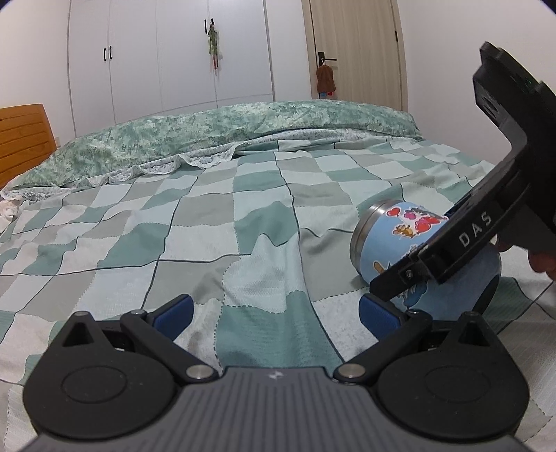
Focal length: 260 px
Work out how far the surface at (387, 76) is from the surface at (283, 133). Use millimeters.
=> 1766 mm.
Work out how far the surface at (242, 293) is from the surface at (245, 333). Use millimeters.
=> 47 mm.
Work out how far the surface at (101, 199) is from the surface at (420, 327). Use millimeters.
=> 700 mm.
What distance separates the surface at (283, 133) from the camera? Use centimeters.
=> 78.9 cm.
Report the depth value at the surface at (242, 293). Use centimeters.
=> 21.7 cm.
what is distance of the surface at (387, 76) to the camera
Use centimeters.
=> 184.4 cm.
